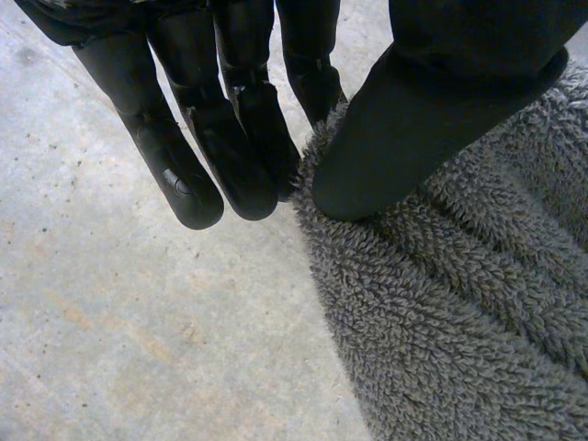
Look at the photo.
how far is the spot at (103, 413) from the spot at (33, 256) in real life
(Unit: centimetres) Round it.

31 cm

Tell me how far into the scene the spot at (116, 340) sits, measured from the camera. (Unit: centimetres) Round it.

63 cm

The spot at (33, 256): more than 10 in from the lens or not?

yes

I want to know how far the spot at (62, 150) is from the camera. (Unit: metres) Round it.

0.71 m

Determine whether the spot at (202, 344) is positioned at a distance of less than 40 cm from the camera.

no

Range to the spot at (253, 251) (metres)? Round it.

0.70 m

